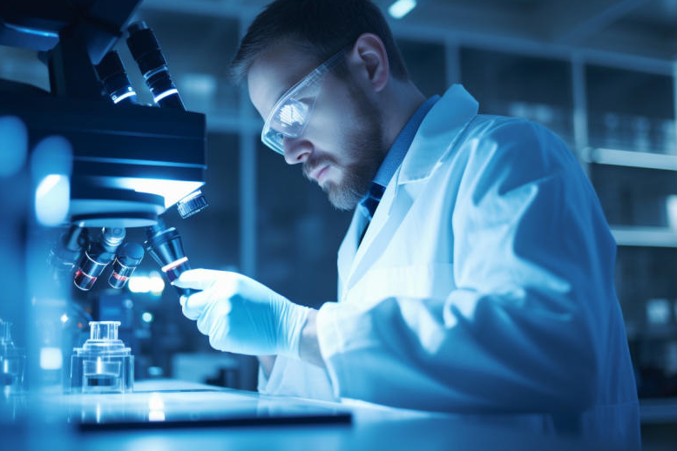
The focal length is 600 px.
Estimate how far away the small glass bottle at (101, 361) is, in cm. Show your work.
Edges: (101, 321), (101, 393)
Actual size ≈ 13.7 cm
Size in pixels = 393 − 321 = 72 px
Depth = focal length × actual size ÷ size in pixels = 600 × 13.7 ÷ 72 = 114.2 cm
